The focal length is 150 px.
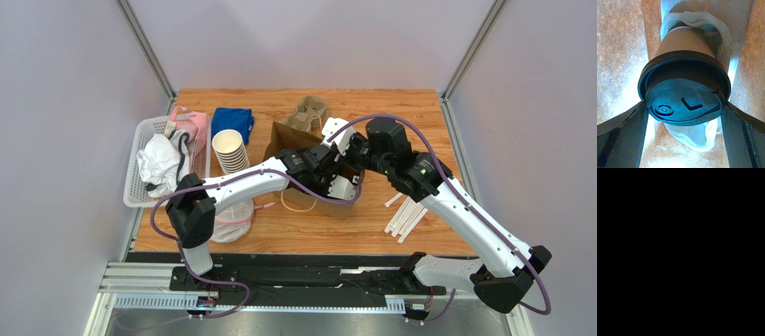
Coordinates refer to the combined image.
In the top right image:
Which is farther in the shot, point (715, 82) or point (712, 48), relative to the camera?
point (712, 48)

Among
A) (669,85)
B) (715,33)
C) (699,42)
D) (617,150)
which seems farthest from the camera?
(715,33)

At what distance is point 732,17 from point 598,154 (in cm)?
20.2

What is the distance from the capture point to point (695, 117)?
0.447 ft

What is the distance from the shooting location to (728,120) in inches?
4.73

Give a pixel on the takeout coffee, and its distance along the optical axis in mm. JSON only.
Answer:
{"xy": [684, 69], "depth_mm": 121}

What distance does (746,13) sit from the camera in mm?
186

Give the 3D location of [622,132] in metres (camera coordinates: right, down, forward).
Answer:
(-0.033, 0.027, 0.085)

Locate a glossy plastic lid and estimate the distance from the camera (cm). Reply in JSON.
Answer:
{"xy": [686, 101], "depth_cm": 12.8}

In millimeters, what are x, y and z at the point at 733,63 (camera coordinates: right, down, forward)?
(79, -31, 223)

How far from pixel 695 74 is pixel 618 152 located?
7.4 centimetres

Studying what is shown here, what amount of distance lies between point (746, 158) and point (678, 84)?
67 mm

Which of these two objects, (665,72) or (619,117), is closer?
(619,117)

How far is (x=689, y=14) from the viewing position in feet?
0.665

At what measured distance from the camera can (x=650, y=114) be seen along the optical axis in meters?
0.140

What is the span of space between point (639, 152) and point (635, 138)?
0.066 ft

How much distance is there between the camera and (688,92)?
12.2 cm

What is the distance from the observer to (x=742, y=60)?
0.700 feet

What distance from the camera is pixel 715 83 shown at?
12.4cm
